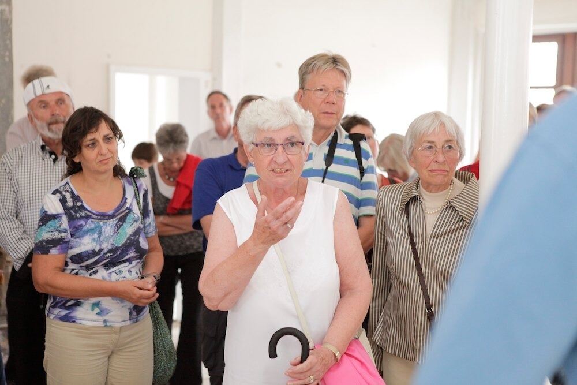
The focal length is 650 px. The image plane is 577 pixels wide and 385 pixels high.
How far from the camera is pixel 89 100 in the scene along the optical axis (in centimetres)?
838

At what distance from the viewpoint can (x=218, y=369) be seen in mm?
2879

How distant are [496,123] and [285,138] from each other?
809 mm

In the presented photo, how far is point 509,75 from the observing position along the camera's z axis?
2.39 meters

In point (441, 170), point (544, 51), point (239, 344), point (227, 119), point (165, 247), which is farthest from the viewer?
point (544, 51)

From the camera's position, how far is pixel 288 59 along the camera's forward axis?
9.90 metres

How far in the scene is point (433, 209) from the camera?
303cm

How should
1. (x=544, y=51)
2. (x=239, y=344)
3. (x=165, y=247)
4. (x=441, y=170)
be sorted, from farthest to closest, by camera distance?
(x=544, y=51) > (x=165, y=247) > (x=441, y=170) > (x=239, y=344)

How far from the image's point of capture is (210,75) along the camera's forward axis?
9211mm

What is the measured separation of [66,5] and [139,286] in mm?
6062

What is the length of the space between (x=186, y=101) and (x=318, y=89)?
6.37 meters

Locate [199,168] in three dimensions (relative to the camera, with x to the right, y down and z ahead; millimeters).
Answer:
(-500, -137, 3654)

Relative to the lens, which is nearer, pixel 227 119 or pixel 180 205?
pixel 180 205

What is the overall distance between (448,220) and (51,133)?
233cm

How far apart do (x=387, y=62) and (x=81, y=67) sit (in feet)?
16.5

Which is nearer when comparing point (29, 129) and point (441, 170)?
point (441, 170)

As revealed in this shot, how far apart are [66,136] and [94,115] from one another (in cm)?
18

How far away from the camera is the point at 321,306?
238 cm

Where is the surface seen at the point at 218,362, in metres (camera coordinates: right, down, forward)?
(-0.31, 0.76, 2.89)

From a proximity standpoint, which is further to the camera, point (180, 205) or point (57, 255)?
point (180, 205)

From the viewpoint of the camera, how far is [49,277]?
10.0ft

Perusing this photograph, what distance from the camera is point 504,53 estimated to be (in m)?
2.38

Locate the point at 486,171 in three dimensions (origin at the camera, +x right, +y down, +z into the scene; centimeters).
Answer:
(76, -8, 247)
